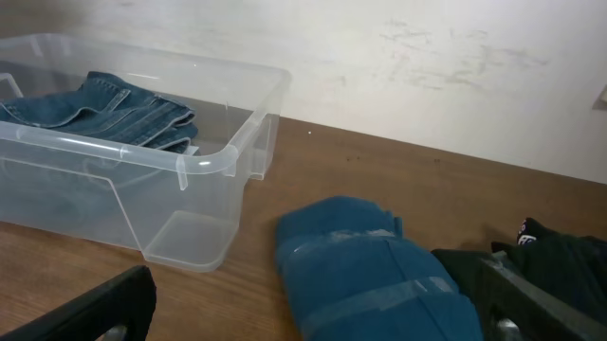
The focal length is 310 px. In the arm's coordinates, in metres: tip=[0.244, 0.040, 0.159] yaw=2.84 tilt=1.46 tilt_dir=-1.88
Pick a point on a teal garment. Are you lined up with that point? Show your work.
Teal garment: pixel (372, 289)
Spot straight below the gripper: below the picture
Error right in the picture: about 0.064 m
Error up in the picture: about 0.085 m
Picture right, in the arm's axes = (cos(yaw), sin(yaw)) = (cos(2.84), sin(2.84)) = (-0.955, 0.297)
Picture up, in the arm's axes = (-sin(yaw), cos(yaw)) = (-0.297, -0.955)
Move = error right * picture right + error up * picture up = 0.064 * (-0.955, 0.297) + 0.085 * (-0.297, -0.955) = (-0.086, -0.062) m
Target = tip + move = (0.244, 0.040) + (-0.086, -0.062) = (0.158, -0.022) m
Distance to move = sqrt((-0.086)^2 + (-0.062)^2) = 0.106 m
Lined up (within 0.02 m)? 0.106 >= 0.02, so no
